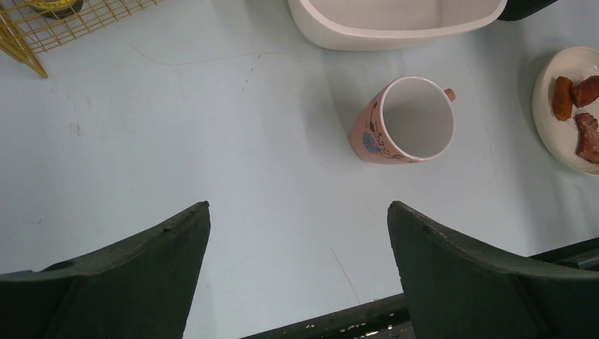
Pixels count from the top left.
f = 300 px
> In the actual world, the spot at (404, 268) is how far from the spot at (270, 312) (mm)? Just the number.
246
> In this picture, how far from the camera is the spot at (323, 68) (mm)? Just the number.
376
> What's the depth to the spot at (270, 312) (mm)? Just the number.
328
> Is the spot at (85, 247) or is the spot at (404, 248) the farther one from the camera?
spot at (85, 247)
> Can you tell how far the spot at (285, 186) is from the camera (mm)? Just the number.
347
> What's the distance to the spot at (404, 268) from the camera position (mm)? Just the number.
124
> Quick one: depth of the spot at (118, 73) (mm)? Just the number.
317
